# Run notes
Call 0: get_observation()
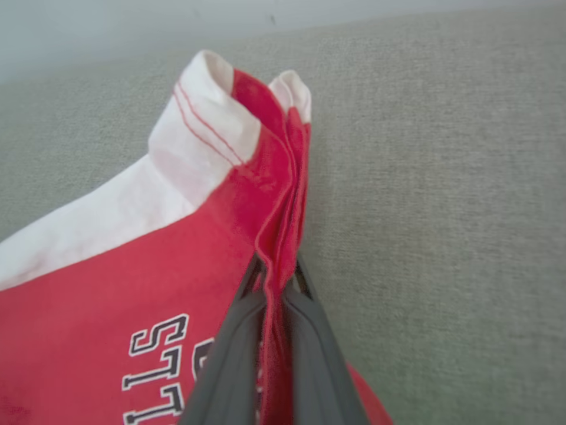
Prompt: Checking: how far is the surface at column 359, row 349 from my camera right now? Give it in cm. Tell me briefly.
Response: Maybe 12.1cm.

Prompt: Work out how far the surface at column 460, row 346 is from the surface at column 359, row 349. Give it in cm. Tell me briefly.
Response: Somewhere around 3.8cm.

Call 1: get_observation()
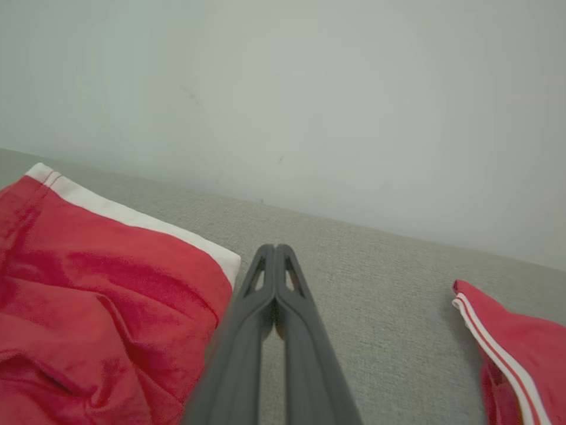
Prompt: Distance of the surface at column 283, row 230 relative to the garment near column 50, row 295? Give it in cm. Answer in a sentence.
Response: They're about 20.4cm apart.

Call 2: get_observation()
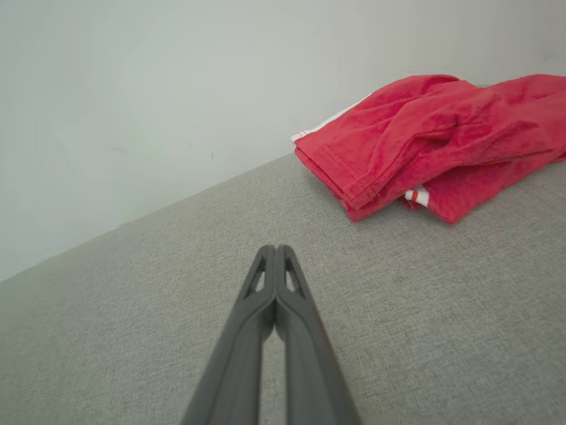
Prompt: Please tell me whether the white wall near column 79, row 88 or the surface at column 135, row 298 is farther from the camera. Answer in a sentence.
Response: The white wall near column 79, row 88 is further.

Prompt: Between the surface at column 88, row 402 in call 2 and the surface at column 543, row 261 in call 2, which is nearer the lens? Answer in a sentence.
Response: That would be the surface at column 543, row 261 in call 2.

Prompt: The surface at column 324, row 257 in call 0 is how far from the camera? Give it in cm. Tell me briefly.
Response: Around 13.7cm.

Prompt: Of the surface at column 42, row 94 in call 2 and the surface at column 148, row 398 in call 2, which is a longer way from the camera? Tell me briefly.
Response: Looks like the surface at column 42, row 94 in call 2.

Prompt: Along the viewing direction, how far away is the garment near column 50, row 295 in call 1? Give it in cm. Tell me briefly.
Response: Roughly 16.8cm.

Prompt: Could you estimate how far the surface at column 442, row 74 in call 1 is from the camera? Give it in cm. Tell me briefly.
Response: 34.4cm from the camera.

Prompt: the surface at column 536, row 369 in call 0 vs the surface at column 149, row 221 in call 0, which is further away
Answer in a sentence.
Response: The surface at column 149, row 221 in call 0, it's more distant.

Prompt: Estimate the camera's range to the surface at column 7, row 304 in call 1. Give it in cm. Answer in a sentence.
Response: The camera is 16.3cm from the surface at column 7, row 304 in call 1.

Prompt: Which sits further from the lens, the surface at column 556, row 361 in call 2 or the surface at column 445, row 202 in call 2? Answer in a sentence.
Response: The surface at column 445, row 202 in call 2 lies farther out.

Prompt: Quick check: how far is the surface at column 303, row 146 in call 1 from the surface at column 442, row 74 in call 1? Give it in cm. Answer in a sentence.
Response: That's roughly 20.0cm.

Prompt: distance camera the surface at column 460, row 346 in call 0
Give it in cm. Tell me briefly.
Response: 11.3cm from the camera.

